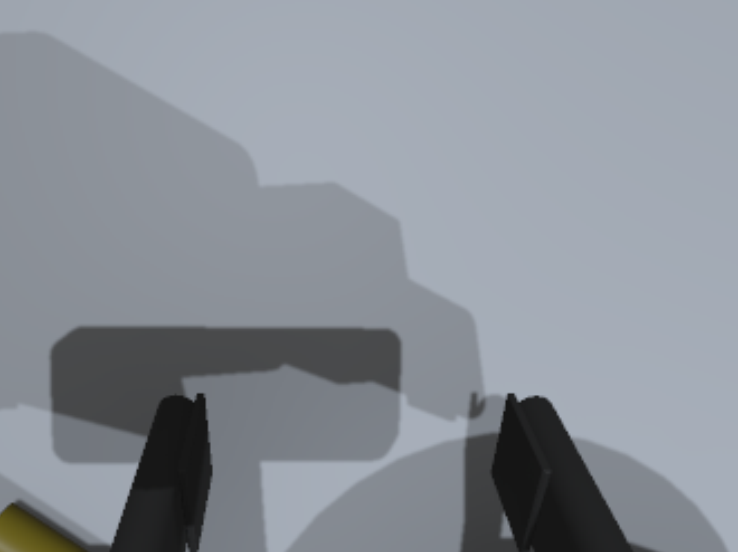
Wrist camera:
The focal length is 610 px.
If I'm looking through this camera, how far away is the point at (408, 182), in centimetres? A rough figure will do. 14 cm.
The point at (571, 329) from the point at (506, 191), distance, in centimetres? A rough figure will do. They're about 4 cm apart.
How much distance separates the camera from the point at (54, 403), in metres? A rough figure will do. About 0.13 m from the camera.
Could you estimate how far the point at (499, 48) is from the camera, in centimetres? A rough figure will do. Looks like 14 cm.
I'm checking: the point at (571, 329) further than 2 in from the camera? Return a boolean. true
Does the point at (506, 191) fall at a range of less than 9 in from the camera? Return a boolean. true
